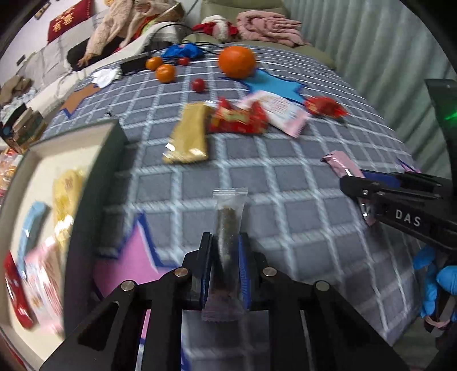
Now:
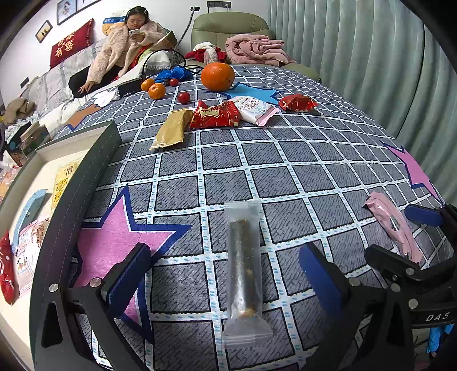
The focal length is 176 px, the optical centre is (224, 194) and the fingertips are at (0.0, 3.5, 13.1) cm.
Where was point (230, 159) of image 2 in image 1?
[262, 188]
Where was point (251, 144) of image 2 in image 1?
[283, 168]
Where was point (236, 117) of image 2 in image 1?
[264, 123]
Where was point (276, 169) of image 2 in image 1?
[308, 204]
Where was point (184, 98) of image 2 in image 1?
[199, 86]
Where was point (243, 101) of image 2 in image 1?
[272, 102]
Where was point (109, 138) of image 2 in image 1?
[114, 142]
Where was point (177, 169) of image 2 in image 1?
[202, 196]
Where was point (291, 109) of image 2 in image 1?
[319, 113]
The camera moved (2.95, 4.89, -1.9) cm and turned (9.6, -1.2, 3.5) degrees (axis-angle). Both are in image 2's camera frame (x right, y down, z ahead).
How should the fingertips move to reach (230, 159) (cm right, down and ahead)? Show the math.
Match in image 1: (262, 188)
Lens distortion: small
With the camera's turn undone = (262, 188) rotated by (-9.6, 1.2, -3.5) degrees = (267, 215)
Shift in y = 215 - 159 = 56 px
Pixels from centre = 215 - 194 = 21 px
Depth = (focal length * move down - pixels from centre * move ahead) / shift = (176 * 4.89 - 21 * (-1.9)) / 56 = (860.64 - (-39.9)) / 56 = 900.54 / 56 = 16.1 cm
Right of the camera = (x - centre x) * depth / focal length = (230 - 224) * 16.1 / 176 = 0.5 cm
Down from the camera = (y - centre y) * depth / focal length = (159 - 194) * 16.1 / 176 = -3.2 cm
Offset = (right, down, depth) - fingertips = (0.5, -3.2, 16.1) - (0.0, 3.5, 13.1) = (0.5, -6.7, 3.0) cm
Is that point where the fingertips would close? no
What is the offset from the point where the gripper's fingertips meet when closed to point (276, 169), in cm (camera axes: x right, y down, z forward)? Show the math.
Match in image 1: (308, 204)
Lens distortion: small
With the camera's turn undone = (308, 204) rotated by (-9.6, 1.2, -3.5) degrees = (316, 229)
Shift in y = 229 - 169 = 60 px
Pixels from centre = 229 - 194 = 35 px
Depth = (focal length * move down - pixels from centre * move ahead) / shift = (176 * 4.89 - 35 * (-1.9)) / 60 = (860.64 - (-66.5)) / 60 = 927.14 / 60 = 15.5 cm
Right of the camera ≈ 4.7 cm
Down from the camera ≈ -2.3 cm
Offset = (right, down, depth) - fingertips = (4.7, -2.3, 15.5) - (0.0, 3.5, 13.1) = (4.7, -5.8, 2.4) cm
Is that point where the fingertips would close? no
